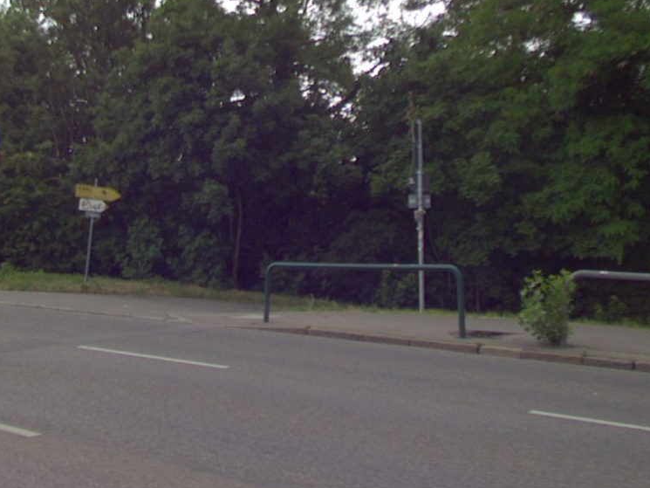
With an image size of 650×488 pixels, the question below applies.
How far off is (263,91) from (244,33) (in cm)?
229

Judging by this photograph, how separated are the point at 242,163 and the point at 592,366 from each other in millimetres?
16766

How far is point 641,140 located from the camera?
22.3 metres

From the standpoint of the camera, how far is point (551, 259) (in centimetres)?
2549

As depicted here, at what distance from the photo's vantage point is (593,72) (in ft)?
68.5

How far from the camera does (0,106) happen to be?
27659 millimetres

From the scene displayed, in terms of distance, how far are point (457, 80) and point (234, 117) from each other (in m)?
5.85

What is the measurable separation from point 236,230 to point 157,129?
4.85m

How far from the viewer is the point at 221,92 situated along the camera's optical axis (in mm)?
22936

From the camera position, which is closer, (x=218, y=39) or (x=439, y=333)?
(x=439, y=333)

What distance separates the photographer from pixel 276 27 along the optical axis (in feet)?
79.7

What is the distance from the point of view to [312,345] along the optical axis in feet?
36.9

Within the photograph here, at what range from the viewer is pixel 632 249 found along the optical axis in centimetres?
2333

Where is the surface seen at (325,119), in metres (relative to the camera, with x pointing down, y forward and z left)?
(-3.37, 24.42, 0.05)

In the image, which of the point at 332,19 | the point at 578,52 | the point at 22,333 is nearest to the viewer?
the point at 22,333

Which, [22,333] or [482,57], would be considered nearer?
[22,333]

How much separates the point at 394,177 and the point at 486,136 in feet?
8.10

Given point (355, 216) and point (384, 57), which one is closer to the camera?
point (384, 57)

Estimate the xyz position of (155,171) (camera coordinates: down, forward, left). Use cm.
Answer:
(-194, 2365, 468)

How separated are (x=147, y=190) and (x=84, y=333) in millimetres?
15050

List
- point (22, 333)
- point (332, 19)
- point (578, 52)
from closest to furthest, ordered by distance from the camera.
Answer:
point (22, 333), point (578, 52), point (332, 19)

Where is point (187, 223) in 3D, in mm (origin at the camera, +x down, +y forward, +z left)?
(-572, 26431, 4227)

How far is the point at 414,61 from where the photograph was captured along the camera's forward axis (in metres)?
24.7
